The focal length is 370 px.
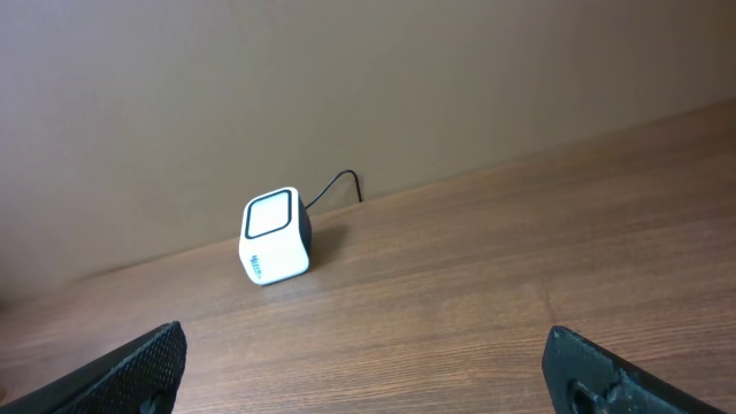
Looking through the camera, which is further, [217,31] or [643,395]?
[217,31]

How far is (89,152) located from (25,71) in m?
0.146

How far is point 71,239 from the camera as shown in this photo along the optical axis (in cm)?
75.4

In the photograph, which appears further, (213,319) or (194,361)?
(213,319)

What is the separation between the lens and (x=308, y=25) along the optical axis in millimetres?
527

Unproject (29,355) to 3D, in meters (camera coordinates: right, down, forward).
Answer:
(-0.519, 0.232, 0.573)

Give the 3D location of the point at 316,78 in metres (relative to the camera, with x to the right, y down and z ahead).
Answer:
(-0.072, -0.192, 0.562)

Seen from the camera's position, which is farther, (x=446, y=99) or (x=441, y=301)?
(x=446, y=99)

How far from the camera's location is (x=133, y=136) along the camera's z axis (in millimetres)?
633

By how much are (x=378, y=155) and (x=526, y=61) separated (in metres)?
0.255

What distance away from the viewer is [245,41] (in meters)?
0.545

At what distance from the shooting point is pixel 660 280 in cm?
30.5

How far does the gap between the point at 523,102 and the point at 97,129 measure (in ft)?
2.294

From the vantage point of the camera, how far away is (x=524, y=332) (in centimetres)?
30.6

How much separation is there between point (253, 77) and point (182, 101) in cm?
13.0

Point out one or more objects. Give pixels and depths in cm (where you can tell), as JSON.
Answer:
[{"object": "thin black cable", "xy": [332, 182]}, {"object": "scanner", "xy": [277, 237], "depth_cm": 49.3}]

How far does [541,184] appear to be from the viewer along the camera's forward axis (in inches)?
19.75

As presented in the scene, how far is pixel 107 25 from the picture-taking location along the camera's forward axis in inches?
21.65
